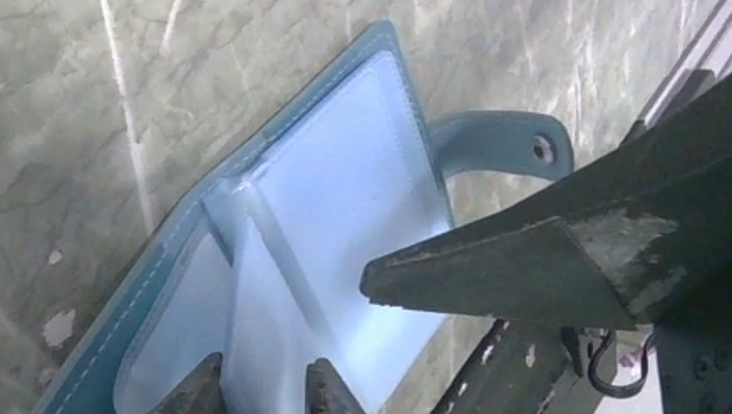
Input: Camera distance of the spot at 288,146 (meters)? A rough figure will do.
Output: From the lens, the spot at 288,146 is about 0.18m away.
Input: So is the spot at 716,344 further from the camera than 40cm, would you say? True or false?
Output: False.
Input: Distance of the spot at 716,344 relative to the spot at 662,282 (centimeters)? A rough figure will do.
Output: The vector from the spot at 662,282 to the spot at 716,344 has a length of 2cm.
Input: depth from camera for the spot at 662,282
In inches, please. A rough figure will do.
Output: From where the picture was taken, the spot at 662,282 is about 7in away.
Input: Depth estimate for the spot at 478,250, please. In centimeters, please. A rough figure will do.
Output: In this image, the depth of the spot at 478,250 is roughly 17cm.
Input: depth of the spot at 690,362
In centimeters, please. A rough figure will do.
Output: In camera coordinates, the spot at 690,362 has a depth of 18cm.
